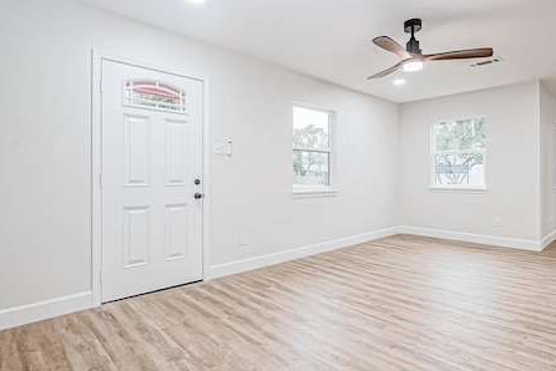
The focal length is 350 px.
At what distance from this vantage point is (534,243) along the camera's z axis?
5.01m

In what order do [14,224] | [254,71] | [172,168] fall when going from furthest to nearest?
1. [254,71]
2. [172,168]
3. [14,224]

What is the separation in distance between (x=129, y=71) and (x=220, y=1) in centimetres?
112

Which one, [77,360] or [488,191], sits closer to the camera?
[77,360]

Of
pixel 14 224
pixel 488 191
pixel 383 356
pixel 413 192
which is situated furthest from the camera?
pixel 413 192

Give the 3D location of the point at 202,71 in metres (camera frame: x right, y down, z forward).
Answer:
(-0.81, -1.26, 3.78)

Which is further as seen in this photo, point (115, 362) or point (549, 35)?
point (549, 35)

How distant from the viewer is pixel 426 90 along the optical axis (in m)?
5.52

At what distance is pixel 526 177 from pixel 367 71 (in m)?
2.99

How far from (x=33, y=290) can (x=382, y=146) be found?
5.33 meters

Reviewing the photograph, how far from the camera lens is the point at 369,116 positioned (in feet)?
19.6

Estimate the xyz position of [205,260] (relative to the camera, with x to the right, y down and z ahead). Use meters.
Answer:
(-0.77, 0.80, 3.88)

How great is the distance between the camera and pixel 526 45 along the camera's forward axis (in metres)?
3.52

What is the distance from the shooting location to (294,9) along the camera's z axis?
9.63 feet

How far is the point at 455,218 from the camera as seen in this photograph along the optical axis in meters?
5.90

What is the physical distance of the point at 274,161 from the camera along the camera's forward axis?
453 centimetres

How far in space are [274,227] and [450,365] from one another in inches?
108

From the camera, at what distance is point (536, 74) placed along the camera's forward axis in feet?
14.8

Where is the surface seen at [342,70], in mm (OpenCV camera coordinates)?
(893, -1594, 4587)

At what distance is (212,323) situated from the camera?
2822 millimetres

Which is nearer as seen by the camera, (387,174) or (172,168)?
(172,168)

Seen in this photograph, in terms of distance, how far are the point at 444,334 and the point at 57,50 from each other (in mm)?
3762

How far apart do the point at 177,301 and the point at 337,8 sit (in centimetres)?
298
